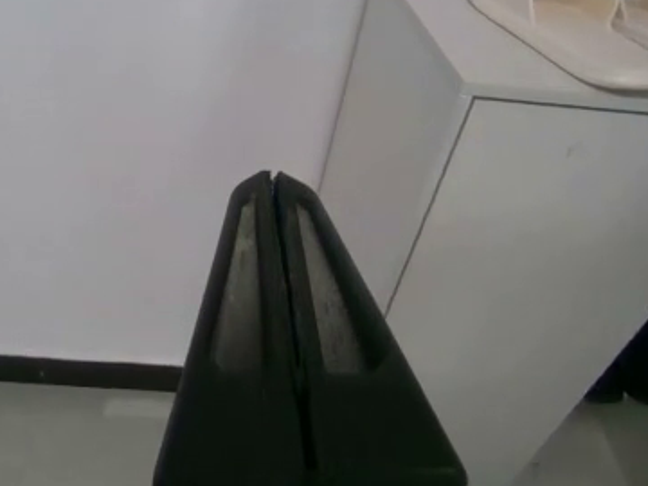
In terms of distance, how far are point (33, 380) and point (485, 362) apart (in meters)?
0.785

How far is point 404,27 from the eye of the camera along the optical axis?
1.821ft

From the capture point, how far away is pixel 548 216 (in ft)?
1.725

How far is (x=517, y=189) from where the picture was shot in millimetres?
498

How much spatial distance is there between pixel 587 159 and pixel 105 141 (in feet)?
1.821

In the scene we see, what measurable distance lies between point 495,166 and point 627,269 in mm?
204

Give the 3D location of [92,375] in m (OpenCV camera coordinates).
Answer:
(-0.423, 0.243, 1.020)

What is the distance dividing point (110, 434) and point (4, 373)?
223 mm

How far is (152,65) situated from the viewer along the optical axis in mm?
685

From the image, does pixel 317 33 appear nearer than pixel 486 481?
Yes

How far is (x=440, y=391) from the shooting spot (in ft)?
2.271

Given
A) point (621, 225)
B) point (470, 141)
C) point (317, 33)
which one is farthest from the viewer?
point (317, 33)

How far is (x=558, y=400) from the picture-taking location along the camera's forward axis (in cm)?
74.4

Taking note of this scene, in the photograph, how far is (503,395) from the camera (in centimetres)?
71.9

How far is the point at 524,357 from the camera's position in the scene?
669mm

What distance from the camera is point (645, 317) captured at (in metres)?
0.652

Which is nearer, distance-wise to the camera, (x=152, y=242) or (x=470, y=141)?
(x=470, y=141)

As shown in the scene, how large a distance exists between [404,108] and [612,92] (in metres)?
0.161

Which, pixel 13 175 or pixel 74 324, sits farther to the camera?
pixel 74 324

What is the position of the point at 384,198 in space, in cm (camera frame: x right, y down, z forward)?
(5.5, -4.3, 57.9)

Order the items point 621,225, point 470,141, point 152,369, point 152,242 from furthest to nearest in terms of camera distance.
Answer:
point 152,369
point 152,242
point 621,225
point 470,141

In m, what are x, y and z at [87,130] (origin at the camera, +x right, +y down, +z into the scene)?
(-0.311, -0.148, 0.720)

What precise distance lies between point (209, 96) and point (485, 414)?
51.6 cm
